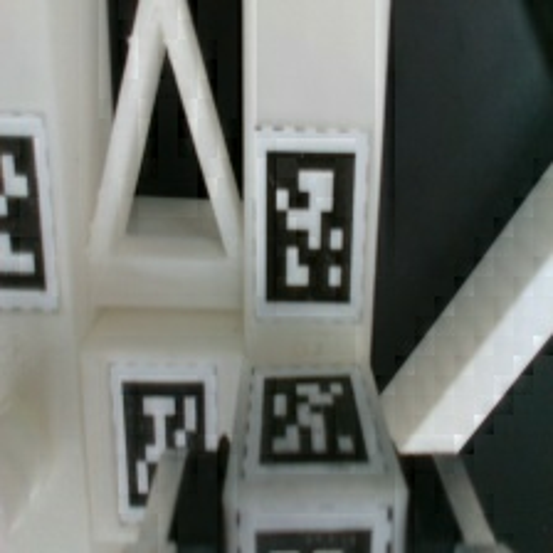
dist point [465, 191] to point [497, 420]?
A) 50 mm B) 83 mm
B
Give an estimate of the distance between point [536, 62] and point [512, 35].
15 mm
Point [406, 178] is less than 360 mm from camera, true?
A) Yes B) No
A
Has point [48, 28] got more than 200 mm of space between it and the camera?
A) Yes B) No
B
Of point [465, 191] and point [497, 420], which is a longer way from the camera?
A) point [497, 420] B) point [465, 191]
A
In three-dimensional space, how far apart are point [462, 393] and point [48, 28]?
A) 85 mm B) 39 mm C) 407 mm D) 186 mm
D
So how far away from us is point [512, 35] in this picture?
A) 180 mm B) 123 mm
A
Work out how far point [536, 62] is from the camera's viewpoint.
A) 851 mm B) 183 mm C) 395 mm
B
